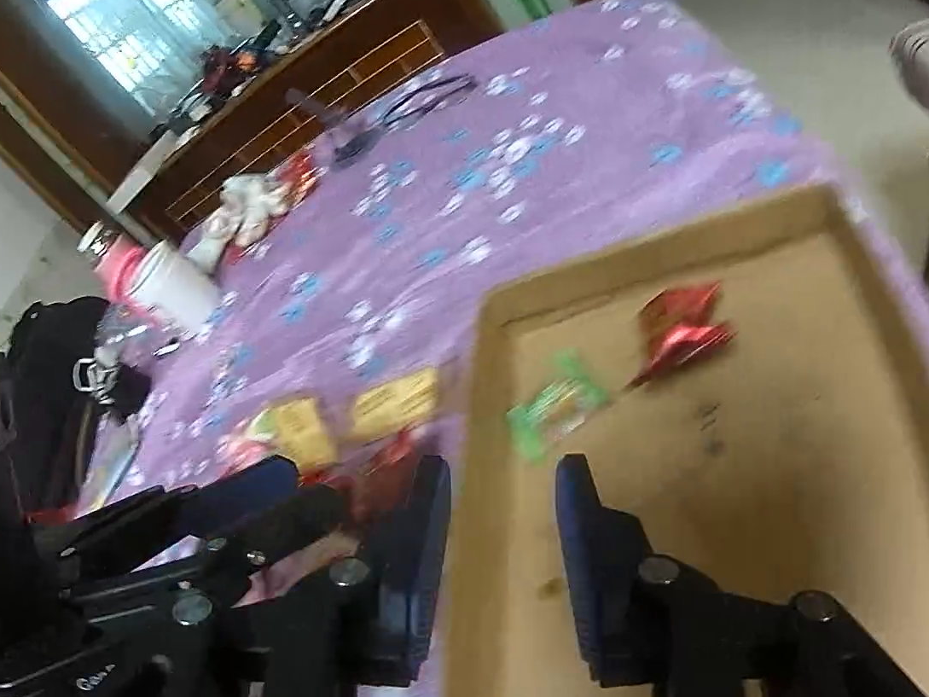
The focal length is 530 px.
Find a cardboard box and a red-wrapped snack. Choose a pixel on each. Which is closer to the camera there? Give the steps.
Cardboard box: pixel (798, 461), depth ~ 19.1 cm
Red-wrapped snack: pixel (675, 322), depth ~ 22.3 cm
Compare the depths: 19.1 < 22.3
Answer: cardboard box
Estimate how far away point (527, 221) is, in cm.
38.6
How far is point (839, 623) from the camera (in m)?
0.062
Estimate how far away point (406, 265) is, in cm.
43.0
